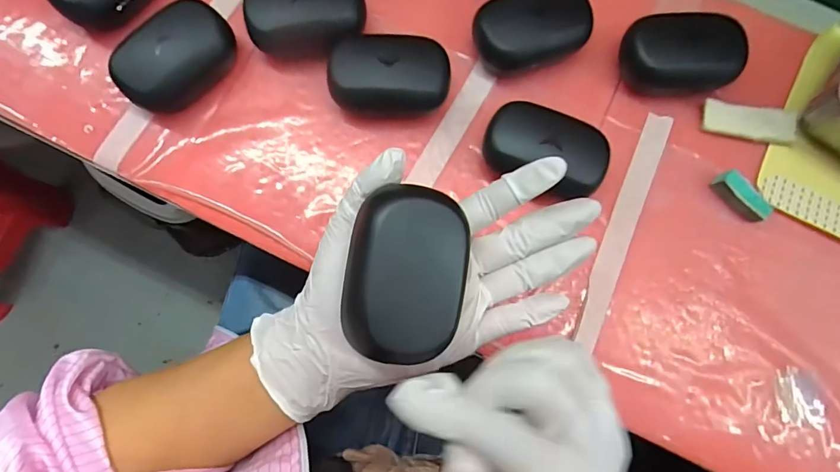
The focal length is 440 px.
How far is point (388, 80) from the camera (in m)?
0.29
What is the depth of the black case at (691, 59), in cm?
32.5
